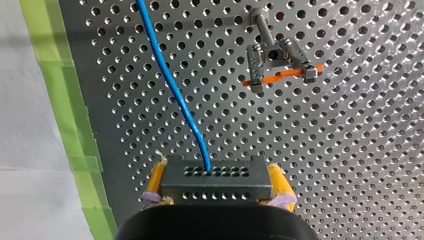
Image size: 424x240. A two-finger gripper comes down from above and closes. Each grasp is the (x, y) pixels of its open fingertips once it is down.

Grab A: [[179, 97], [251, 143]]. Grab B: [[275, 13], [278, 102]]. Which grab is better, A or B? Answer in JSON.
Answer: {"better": "B", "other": "misses"}

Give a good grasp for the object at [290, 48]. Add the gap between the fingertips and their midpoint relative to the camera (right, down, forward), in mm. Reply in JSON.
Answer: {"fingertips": [[275, 34], [278, 85]], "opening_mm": 31, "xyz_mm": [38, -40, 178]}

